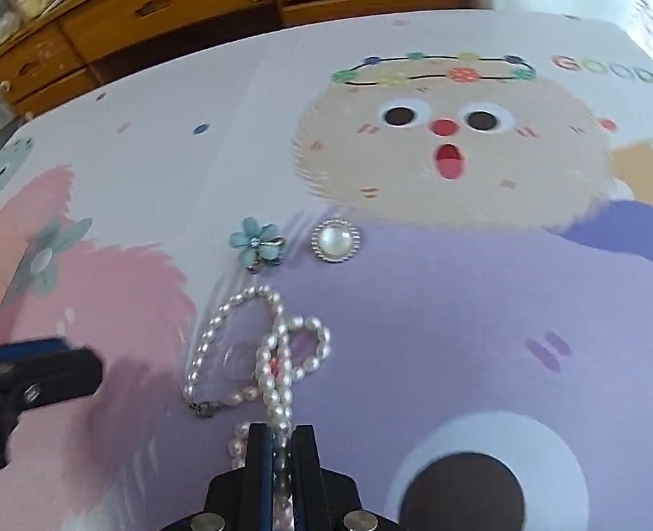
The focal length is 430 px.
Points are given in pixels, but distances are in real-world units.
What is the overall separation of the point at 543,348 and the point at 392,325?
57 mm

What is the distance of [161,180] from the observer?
0.245 metres

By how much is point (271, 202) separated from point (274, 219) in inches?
0.48

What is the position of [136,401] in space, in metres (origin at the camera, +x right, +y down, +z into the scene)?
(-0.079, 0.055, 0.159)

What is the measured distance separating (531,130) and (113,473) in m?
0.257

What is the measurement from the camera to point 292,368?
15.1cm

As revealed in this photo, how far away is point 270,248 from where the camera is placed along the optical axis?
0.185m

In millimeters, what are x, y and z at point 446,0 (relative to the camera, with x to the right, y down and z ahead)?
(232, -498, 662)

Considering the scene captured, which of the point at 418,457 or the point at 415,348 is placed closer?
the point at 418,457

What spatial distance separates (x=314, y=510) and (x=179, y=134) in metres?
0.260

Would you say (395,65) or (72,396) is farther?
(395,65)

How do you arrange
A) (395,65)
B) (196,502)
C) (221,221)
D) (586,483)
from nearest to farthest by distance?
(586,483) → (196,502) → (221,221) → (395,65)

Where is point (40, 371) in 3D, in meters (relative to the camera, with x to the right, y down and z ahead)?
(-0.093, 0.031, 0.113)

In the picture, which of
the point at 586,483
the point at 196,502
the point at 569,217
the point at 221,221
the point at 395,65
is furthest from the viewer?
the point at 395,65

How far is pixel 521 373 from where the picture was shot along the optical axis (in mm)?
133

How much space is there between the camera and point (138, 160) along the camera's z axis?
10.58 inches

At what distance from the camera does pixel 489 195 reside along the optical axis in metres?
0.181

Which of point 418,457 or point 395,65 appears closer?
point 418,457

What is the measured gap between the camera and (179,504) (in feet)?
0.423

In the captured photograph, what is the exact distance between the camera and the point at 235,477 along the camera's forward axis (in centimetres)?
9.0

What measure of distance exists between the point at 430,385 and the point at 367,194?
9.4 cm

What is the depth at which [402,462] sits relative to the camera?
124mm

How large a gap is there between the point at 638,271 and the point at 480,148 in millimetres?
96
